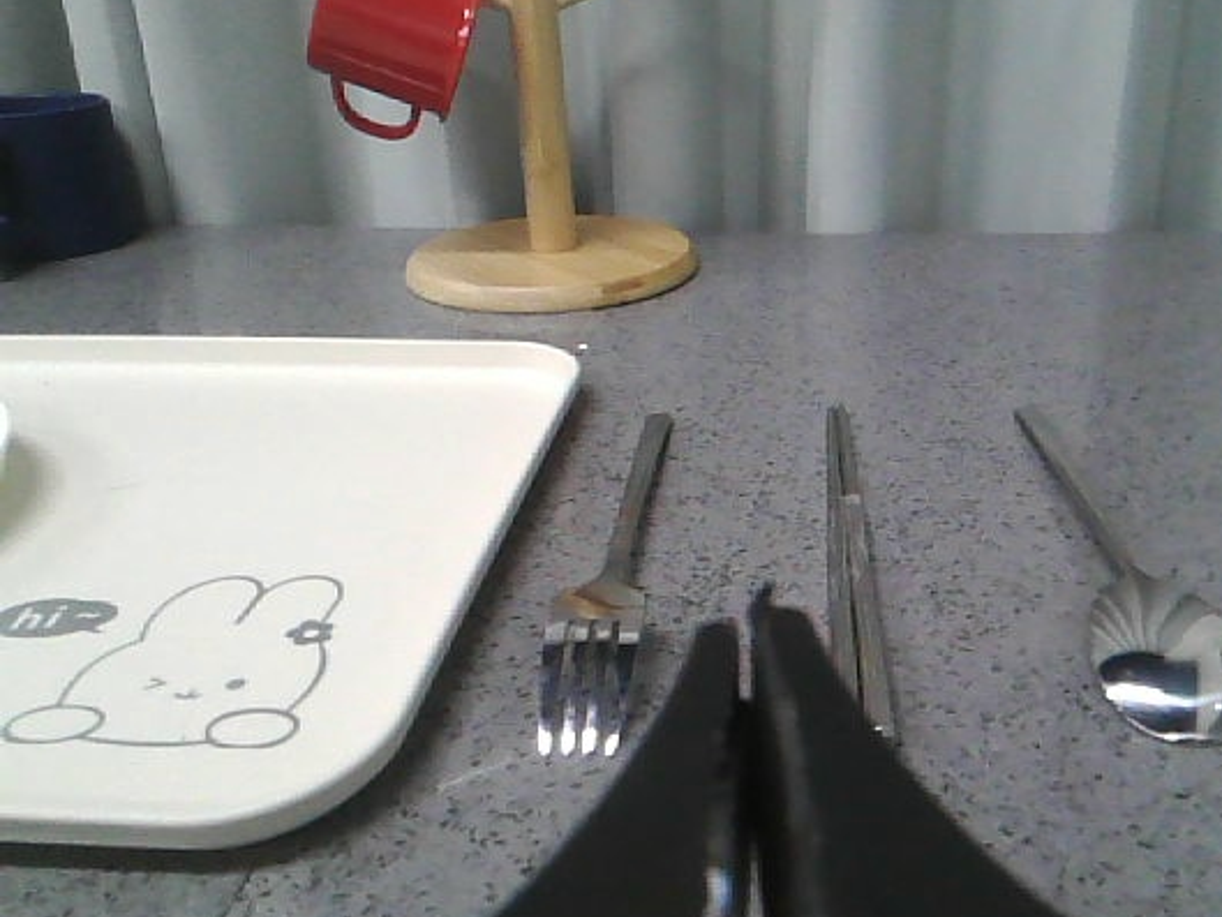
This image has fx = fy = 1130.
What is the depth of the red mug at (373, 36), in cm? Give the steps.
Actual size ≈ 6.7 cm
Endpoints: (313, 18), (464, 64)
Size in the image = √((464 - 313)² + (64 - 18)²) = 158 px
Distance from the camera = focal length × actual size / size in the image = 1130 × 6.7 / 158 = 47.9 cm
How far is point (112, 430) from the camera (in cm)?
41.0
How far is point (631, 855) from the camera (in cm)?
7.3
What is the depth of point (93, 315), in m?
0.532
